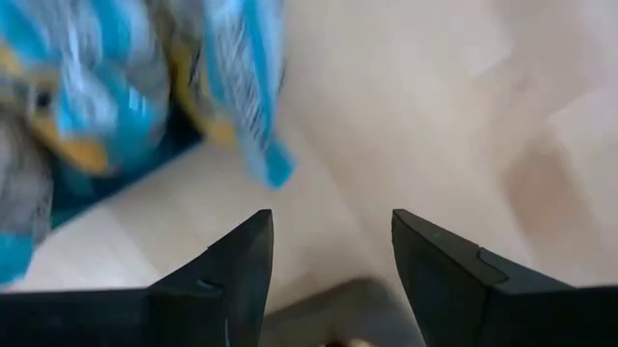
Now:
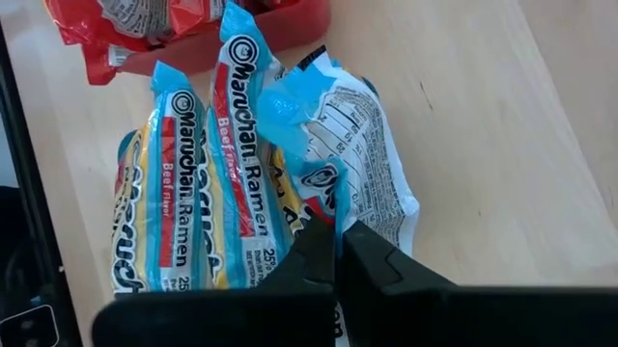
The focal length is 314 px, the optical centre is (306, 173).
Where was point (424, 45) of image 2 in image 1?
out of view
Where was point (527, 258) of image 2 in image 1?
[430, 71]
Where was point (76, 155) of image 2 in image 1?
out of view
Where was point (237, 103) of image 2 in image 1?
out of view
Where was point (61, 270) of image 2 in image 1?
out of view
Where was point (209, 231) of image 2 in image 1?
out of view
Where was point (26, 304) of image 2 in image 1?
out of view
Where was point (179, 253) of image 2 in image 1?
out of view
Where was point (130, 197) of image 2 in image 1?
out of view
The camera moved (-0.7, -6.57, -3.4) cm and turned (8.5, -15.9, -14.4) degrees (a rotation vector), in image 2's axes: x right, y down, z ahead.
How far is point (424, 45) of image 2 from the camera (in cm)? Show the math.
Match in image 1: out of view, so can't triangulate
Estimated depth ≈ 22.4 cm
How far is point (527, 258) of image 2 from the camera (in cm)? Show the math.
Match in image 1: (430, 71)
Lens distortion: small
Without the rotation = (430, 71) rotated by (-8.5, 15.9, 14.4) degrees = (560, 157)
Parallax in y = 157 − 258 = -101 px
Pixels from centre = 157 − 173 = -16 px
Depth = (focal length × move down − pixels from centre × move ahead) / parallax = (314 × (-6.57) − (-16) × (-3.4)) / (-101) = (-2062.98 − 54.4) / (-101) = -2117.38 / (-101) = 21.0 cm
